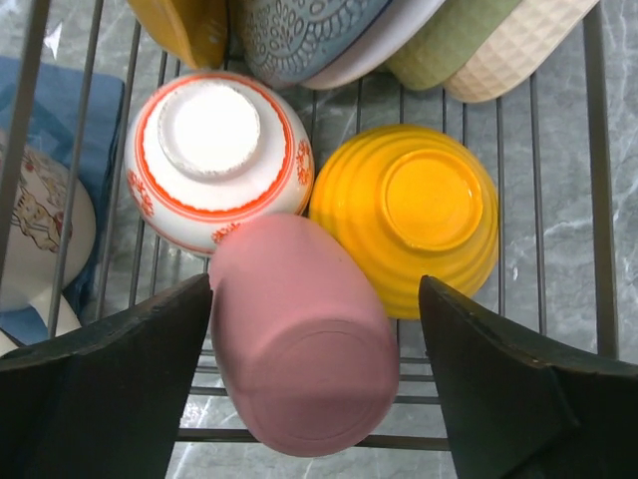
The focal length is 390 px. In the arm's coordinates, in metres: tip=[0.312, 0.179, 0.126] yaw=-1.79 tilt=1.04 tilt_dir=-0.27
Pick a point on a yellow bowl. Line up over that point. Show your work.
Yellow bowl: pixel (404, 195)
Going straight down, the gripper lands at: (312, 285)
Offset right in the picture ≈ 0.051 m
Offset up in the picture ≈ 0.049 m
Picture right, in the arm's axes = (cos(yaw), sin(yaw)) = (cos(-1.79), sin(-1.79)) = (-0.217, -0.976)
Picture up, in the arm's axes = (-sin(yaw), cos(yaw)) = (0.976, -0.217)
Move = offset right × picture right + offset up × picture up = 0.051 × (-0.217, -0.976) + 0.049 × (0.976, -0.217) = (0.037, -0.060) m
Target = tip + move = (0.312, 0.179) + (0.037, -0.060) = (0.349, 0.119) m
Length of the move = √(0.037² + (-0.060)²) = 0.070 m
Already lined up (within 0.02 m)? 0.070 ≥ 0.02, so no
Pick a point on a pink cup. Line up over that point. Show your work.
Pink cup: pixel (306, 353)
Going straight down, the gripper lands at: (312, 285)
Offset right in the picture ≈ -0.002 m
Offset up in the picture ≈ -0.021 m
Picture right, in the arm's axes = (cos(yaw), sin(yaw)) = (cos(-1.79), sin(-1.79)) = (-0.217, -0.976)
Picture up, in the arm's axes = (-sin(yaw), cos(yaw)) = (0.976, -0.217)
Move = offset right × picture right + offset up × picture up = -0.002 × (-0.217, -0.976) + (-0.021) × (0.976, -0.217) = (-0.020, 0.007) m
Target = tip + move = (0.312, 0.179) + (-0.020, 0.007) = (0.292, 0.186) m
Length of the move = √((-0.020)² + 0.007²) = 0.021 m
Already lined up (within 0.02 m)? 0.021 ≥ 0.02, so no
